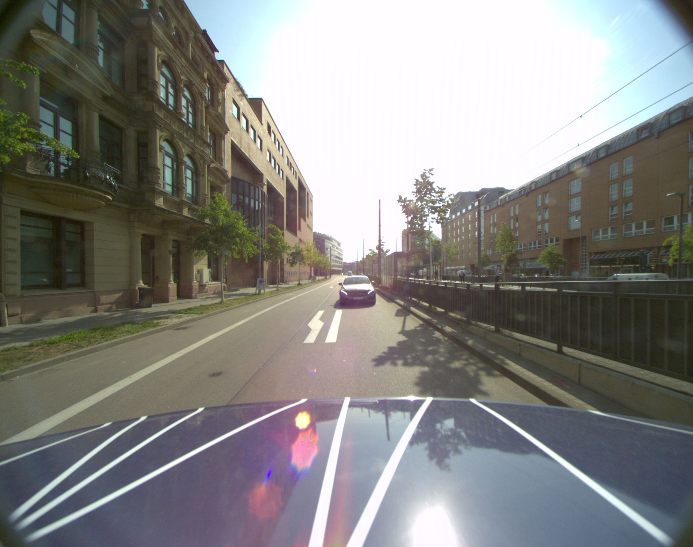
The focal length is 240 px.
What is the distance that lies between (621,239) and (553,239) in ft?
53.7

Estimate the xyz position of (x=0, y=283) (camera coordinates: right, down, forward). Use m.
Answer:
(-9.93, 0.20, 6.96)

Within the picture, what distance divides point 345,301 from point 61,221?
1124 cm

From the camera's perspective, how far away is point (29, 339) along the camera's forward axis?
6370mm

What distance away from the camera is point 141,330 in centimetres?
754

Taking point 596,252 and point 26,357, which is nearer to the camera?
point 26,357

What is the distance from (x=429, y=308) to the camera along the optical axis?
8638mm

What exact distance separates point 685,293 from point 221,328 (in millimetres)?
18748

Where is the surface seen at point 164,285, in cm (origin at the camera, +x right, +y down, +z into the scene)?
(-958, 50, 1271)

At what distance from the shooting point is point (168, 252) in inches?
505

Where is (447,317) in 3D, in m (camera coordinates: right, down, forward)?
(2.96, 1.22, 7.23)

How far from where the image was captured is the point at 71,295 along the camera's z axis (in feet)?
28.6

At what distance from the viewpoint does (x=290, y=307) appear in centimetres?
1288

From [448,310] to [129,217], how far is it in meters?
13.6

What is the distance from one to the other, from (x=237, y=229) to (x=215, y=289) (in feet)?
24.1

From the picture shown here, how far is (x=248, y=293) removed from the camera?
19.9m

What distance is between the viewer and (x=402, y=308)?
10.3 meters

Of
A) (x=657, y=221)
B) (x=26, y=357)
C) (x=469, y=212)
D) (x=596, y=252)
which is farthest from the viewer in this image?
(x=469, y=212)

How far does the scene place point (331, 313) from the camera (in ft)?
33.8

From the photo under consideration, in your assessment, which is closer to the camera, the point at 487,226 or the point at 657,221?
the point at 657,221

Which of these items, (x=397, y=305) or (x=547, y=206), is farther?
(x=547, y=206)

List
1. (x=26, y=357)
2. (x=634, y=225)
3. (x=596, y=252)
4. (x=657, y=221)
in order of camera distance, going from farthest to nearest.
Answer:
(x=596, y=252) > (x=634, y=225) > (x=657, y=221) > (x=26, y=357)

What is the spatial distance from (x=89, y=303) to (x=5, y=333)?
254 centimetres
